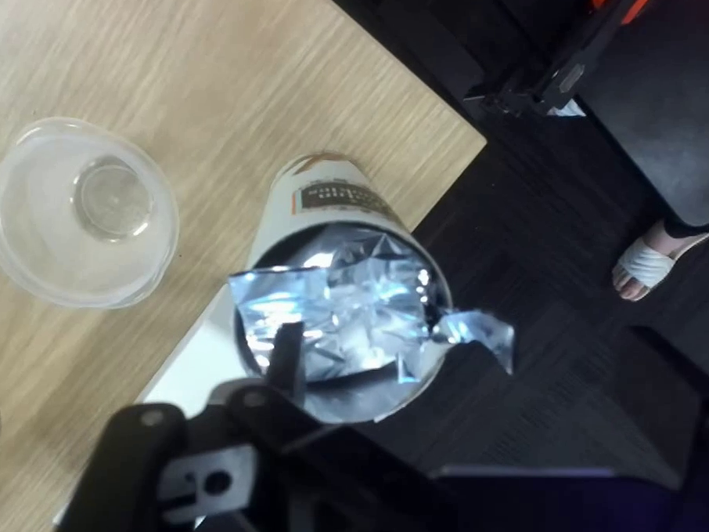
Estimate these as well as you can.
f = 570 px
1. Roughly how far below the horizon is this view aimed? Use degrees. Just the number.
73
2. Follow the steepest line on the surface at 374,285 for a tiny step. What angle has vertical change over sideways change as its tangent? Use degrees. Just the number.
9
